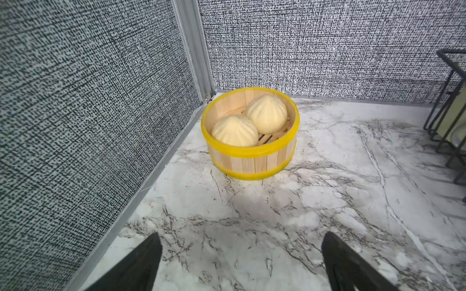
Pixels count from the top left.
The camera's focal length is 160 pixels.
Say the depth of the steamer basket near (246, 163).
230 mm

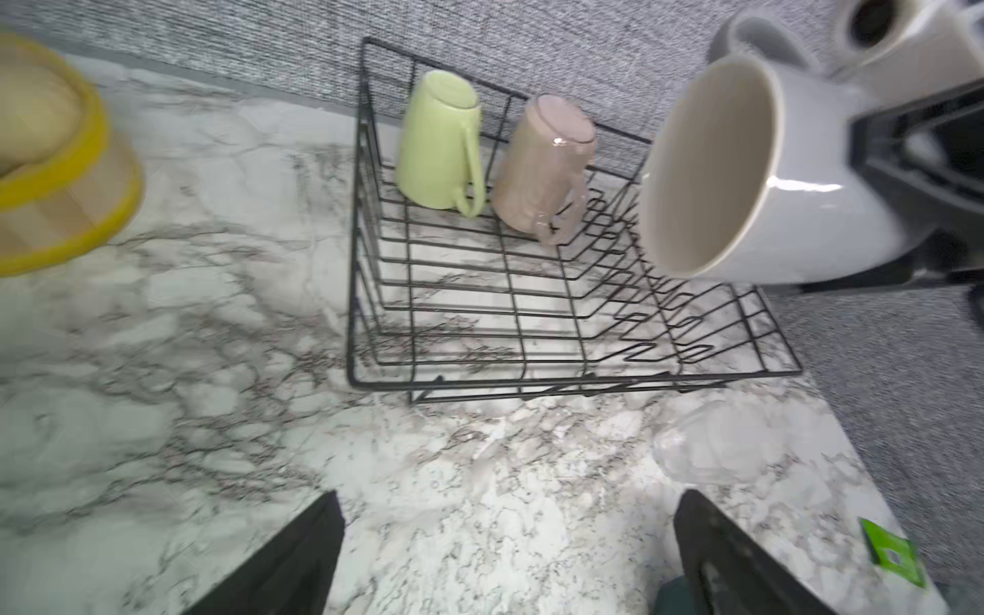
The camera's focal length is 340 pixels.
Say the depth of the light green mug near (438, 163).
341 mm

